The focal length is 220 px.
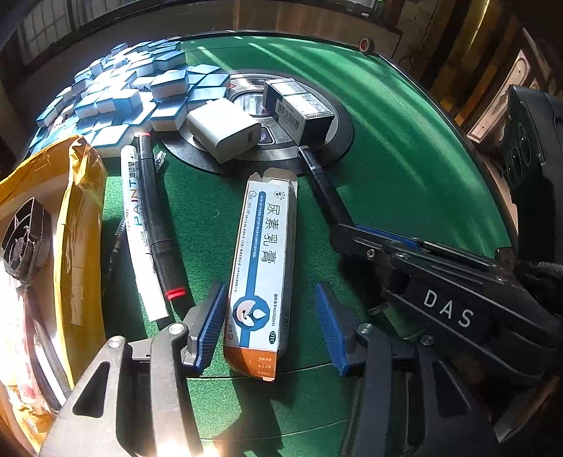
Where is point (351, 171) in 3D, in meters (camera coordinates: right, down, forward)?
(0.077, -0.058, 0.193)

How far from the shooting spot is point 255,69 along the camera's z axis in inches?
10.73

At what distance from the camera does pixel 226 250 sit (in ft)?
0.48

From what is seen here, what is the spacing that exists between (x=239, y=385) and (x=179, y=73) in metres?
0.29

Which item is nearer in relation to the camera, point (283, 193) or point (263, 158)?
point (283, 193)

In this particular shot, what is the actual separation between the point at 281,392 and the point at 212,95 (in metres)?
0.27

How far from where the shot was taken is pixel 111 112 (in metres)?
0.18

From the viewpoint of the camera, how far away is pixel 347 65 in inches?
13.38

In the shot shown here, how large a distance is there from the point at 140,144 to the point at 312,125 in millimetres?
151

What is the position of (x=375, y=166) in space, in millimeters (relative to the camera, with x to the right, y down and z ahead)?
(108, -67, 200)

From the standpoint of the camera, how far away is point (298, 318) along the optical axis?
0.432ft

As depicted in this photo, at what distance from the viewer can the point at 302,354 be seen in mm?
121

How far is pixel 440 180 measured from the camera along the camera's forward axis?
0.695 ft

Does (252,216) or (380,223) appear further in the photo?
(380,223)

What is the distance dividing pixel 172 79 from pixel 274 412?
1.008 feet

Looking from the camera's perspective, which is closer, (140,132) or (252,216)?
(252,216)

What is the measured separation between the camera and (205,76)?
216 mm

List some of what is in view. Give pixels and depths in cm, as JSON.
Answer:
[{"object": "ointment box", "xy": [262, 266], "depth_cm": 12.3}]
